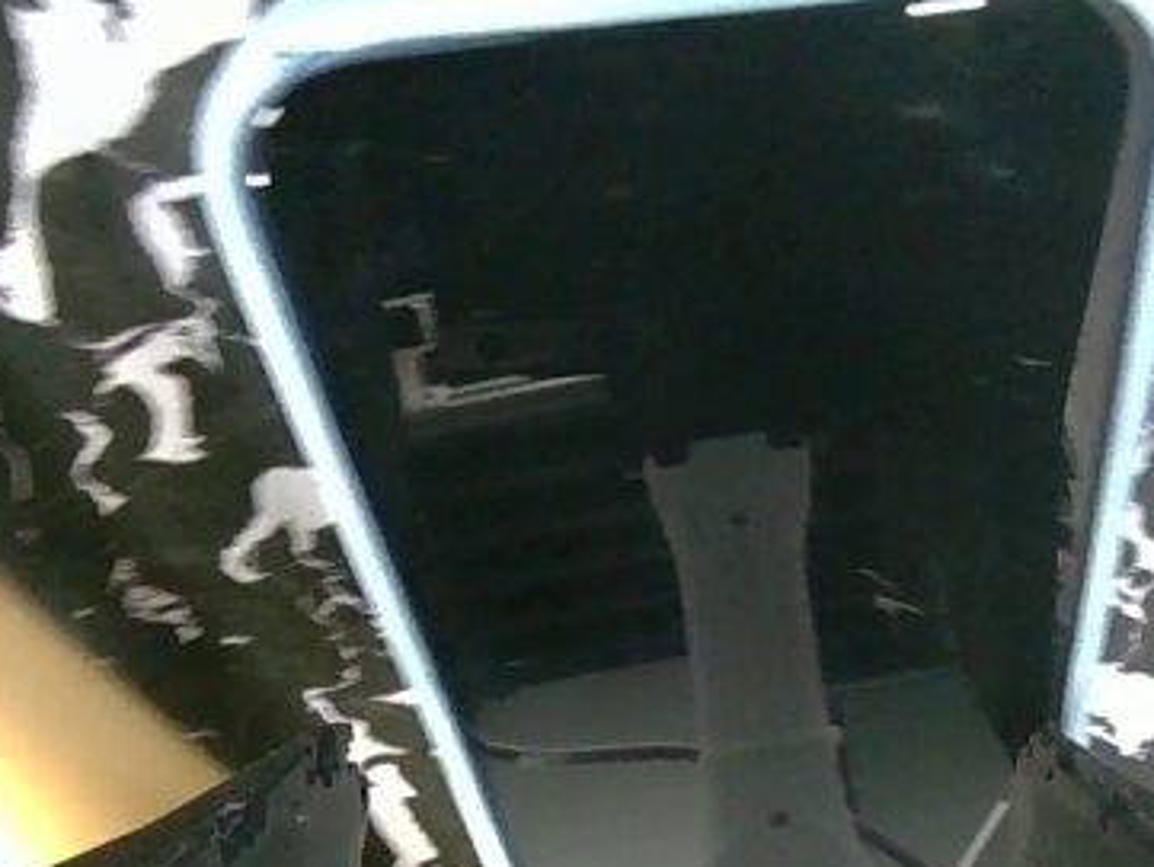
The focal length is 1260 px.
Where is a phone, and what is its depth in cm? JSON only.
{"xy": [704, 283], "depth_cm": 10.6}
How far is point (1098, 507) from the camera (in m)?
0.125
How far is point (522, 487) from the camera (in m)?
0.122
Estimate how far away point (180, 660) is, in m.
0.154
